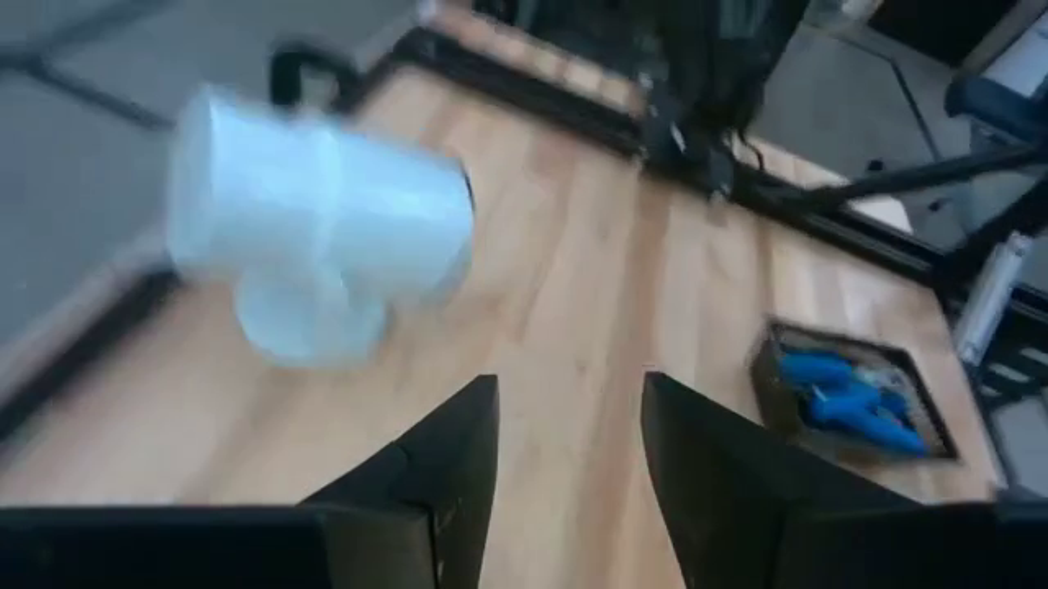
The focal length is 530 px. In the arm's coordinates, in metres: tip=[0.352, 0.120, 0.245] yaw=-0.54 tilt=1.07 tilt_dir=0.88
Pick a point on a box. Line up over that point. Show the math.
Box: at (788, 337)
Where the gripper would land: below the picture
Gap right in the picture: about 0.288 m
Gap up in the picture: about 0.224 m
Picture right, in the arm's axes = (cos(yaw), sin(yaw)) = (cos(-0.54), sin(-0.54)) = (0.858, -0.514)
Picture up, in the arm's axes = (-sin(yaw), cos(yaw)) = (0.514, 0.858)
Move = gap right * picture right + gap up * picture up = 0.288 * (0.858, -0.514) + 0.224 * (0.514, 0.858) = (0.362, 0.044) m
Goal = tip + move = (0.352, 0.120) + (0.362, 0.044) = (0.714, 0.164) m
Length of the move = sqrt(0.362^2 + 0.044^2) = 0.365 m
Lined up already (within 0.02 m)? 0.365 >= 0.02, so no
